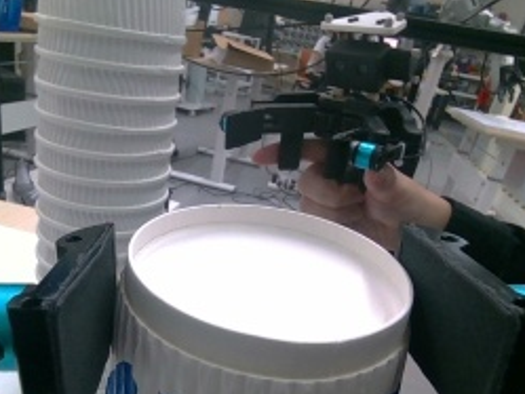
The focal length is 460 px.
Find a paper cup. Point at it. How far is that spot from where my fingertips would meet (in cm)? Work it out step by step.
Where the fingertips would meet: at (254, 280), depth ≈ 11.4 cm
Paper cup: at (260, 344), depth ≈ 7.1 cm
Ahead = object depth - fingertip depth = 7.1 - 11.4 = -4.3 cm
Right of the fingertips ≈ -0.3 cm
Down from the fingertips ≈ 0.7 cm
Total distance = √(ahead² + right² + down²) = √((-4.3)² + (-0.3)² + 0.7²) = 4.4 cm
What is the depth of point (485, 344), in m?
0.071
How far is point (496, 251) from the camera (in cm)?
39.5
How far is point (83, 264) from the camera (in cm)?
8.2
